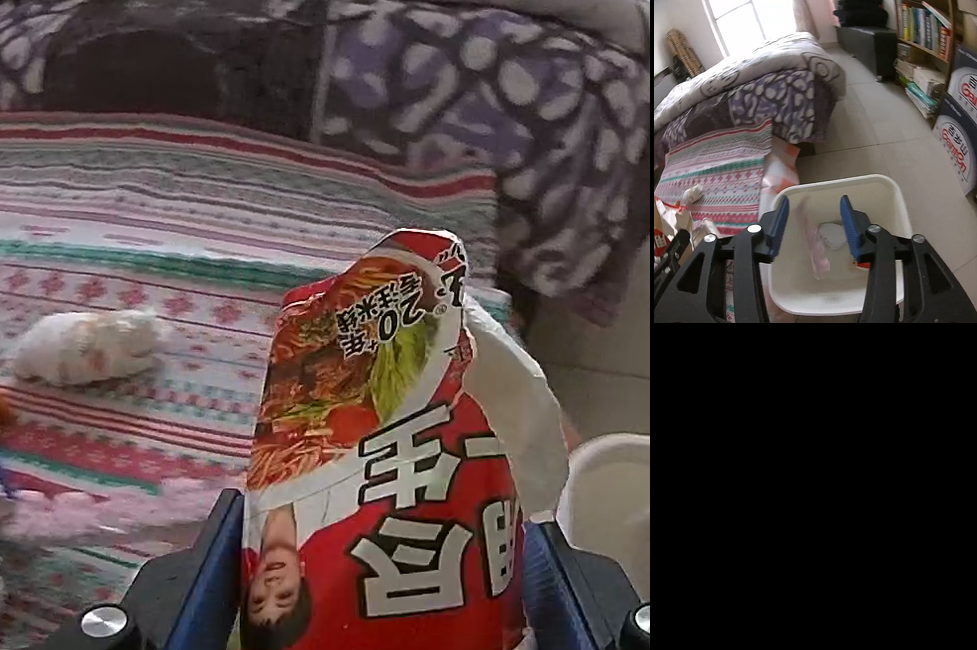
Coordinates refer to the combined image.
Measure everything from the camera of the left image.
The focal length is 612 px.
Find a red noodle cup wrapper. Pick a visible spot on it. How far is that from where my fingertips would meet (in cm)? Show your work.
Where the fingertips would meet: at (380, 514), depth ≈ 13.1 cm
Red noodle cup wrapper: at (384, 491), depth ≈ 9.5 cm
Ahead = object depth − fingertip depth = 9.5 − 13.1 = -3.6 cm
Right of the fingertips ≈ 0.1 cm
Down from the fingertips ≈ -1.3 cm
Straight-line distance = √(ahead² + right² + down²) = √((-3.6)² + 0.1² + (-1.3)²) = 3.8 cm
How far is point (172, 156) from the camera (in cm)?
42.8
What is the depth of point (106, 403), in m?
0.284
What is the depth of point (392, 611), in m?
0.086
